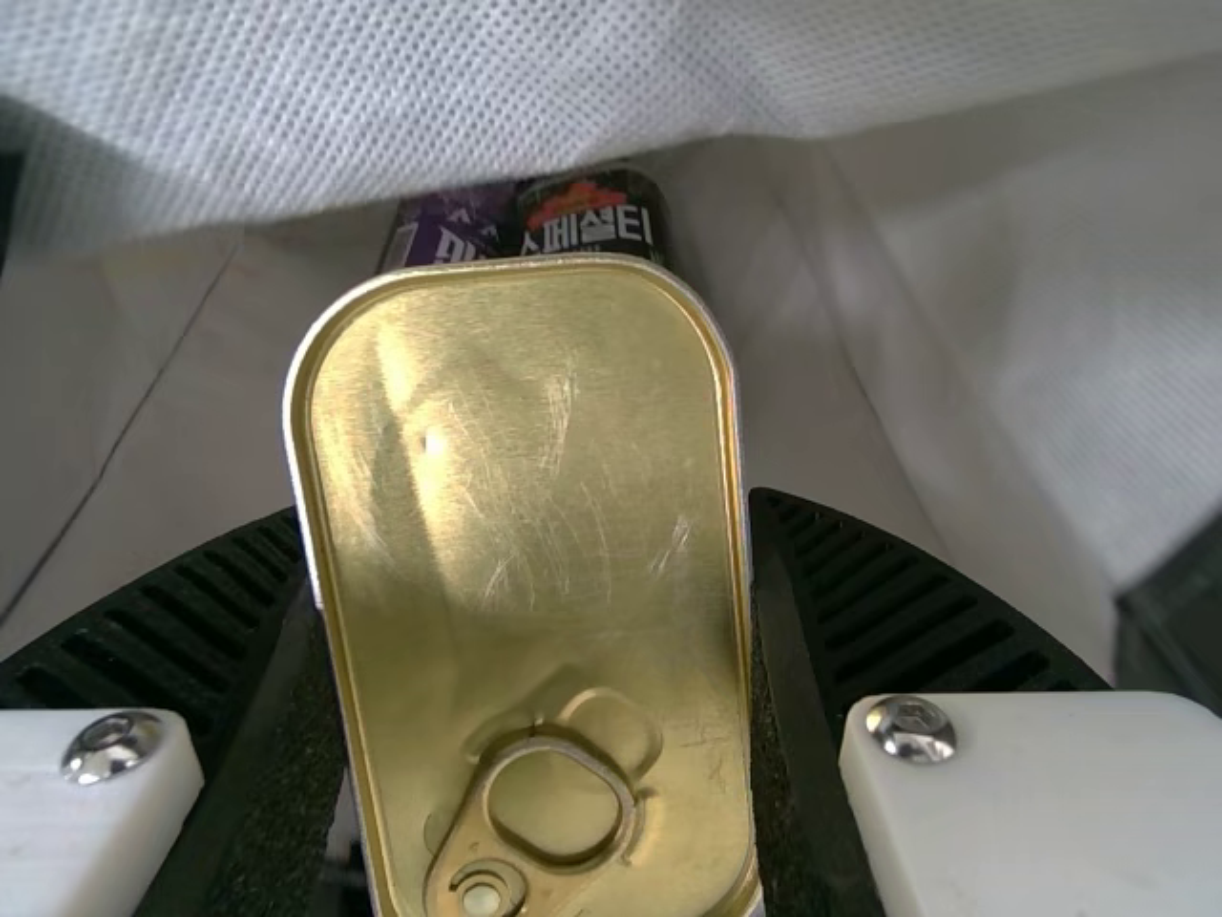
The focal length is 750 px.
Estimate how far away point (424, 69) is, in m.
0.085
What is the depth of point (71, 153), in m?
0.084
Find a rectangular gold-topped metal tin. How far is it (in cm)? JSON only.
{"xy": [516, 459], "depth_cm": 9.3}
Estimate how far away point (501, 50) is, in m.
0.084
